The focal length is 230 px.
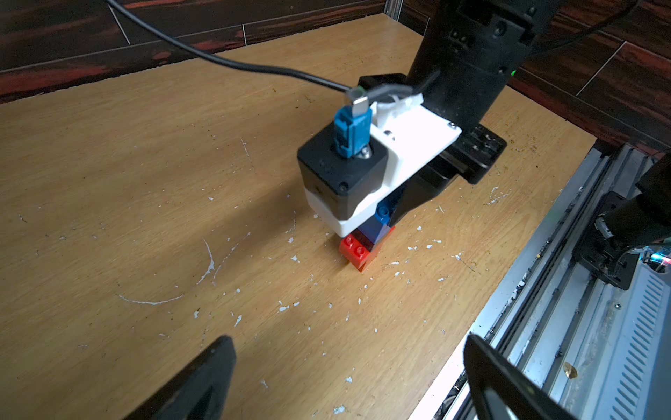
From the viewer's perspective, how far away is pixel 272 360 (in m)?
0.243

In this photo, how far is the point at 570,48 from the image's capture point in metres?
0.534

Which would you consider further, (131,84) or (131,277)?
(131,84)

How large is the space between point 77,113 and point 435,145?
1.843 ft

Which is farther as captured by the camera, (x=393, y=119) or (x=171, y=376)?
(x=171, y=376)

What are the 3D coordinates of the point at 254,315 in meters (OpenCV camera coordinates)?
(-0.098, 0.109, 0.262)

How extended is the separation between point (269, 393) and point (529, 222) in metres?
0.438

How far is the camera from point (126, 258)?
27.7 cm

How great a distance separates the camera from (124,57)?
442mm

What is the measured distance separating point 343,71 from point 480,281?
497mm

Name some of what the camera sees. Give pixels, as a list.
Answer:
- top blue brick (383, 212)

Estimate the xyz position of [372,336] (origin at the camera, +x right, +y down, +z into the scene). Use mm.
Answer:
(35, 132, 267)

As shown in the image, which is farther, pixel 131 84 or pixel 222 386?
pixel 131 84

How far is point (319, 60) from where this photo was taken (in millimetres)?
571

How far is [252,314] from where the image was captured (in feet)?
0.862

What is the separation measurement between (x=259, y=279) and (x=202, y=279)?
0.213ft

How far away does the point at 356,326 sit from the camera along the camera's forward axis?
27.0 centimetres

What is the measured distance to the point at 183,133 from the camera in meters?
0.392
